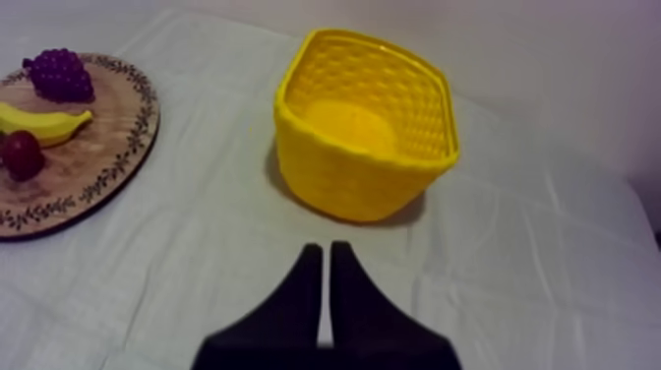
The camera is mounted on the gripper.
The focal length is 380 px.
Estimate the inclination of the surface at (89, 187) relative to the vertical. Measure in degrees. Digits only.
82
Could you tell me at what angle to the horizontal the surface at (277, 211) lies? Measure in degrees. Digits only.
0
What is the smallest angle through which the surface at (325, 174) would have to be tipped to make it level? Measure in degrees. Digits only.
81
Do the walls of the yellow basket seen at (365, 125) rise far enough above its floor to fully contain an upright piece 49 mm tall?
yes
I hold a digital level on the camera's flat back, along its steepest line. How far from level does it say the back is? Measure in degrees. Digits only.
42
